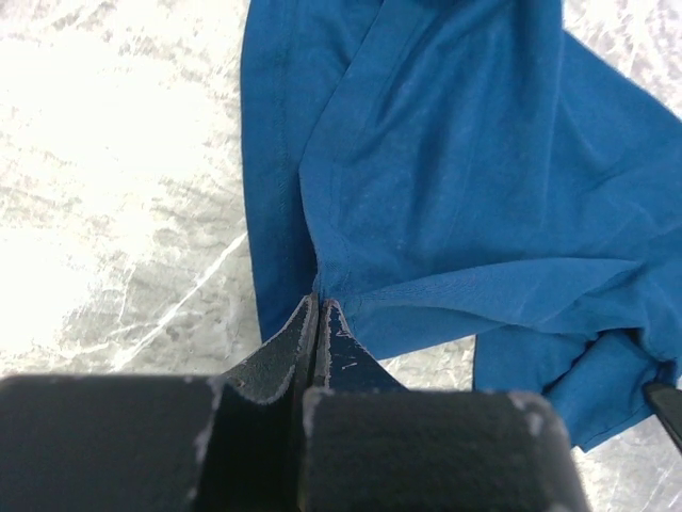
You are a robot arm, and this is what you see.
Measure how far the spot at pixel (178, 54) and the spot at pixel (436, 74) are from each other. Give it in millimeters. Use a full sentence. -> Measured point to point, the spot at pixel (178, 54) and the spot at pixel (436, 74) are 150 mm apart.
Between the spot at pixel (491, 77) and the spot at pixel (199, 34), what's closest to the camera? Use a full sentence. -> Comparing the spot at pixel (491, 77) and the spot at pixel (199, 34), the smaller distance from the camera belongs to the spot at pixel (199, 34).
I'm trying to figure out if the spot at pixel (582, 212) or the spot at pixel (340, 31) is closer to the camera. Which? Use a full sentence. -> Of the spot at pixel (582, 212) and the spot at pixel (340, 31), the lower depth value goes to the spot at pixel (340, 31).
